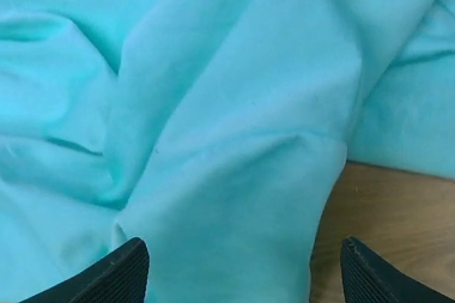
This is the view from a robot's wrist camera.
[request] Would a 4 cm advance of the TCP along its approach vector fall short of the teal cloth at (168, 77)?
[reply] yep
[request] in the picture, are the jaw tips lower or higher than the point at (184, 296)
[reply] higher
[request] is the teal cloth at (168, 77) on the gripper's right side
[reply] nope
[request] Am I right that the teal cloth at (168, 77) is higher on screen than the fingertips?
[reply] yep
